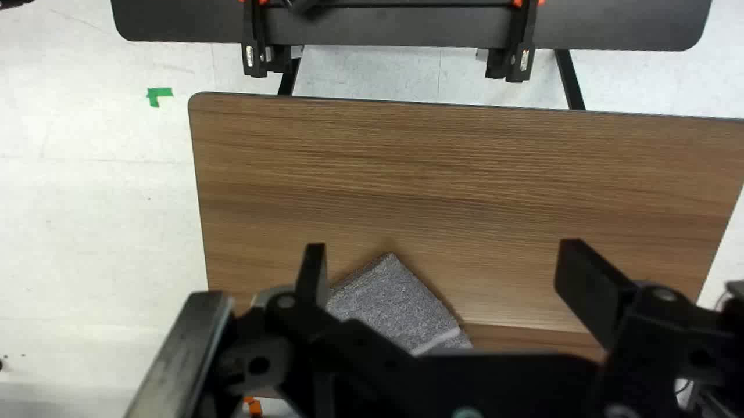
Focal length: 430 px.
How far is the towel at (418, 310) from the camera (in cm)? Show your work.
Actual span ≈ 17.7 cm
Endpoints: (344, 274), (464, 333)
Apparent span = √((464 − 344)² + (333 − 274)²) = 134 px
Depth = focal length × actual span / apparent span = 430 × 17.7 / 134 = 56.8 cm
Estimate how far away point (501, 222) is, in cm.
51.1
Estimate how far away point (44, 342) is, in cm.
153.3
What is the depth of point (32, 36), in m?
1.123
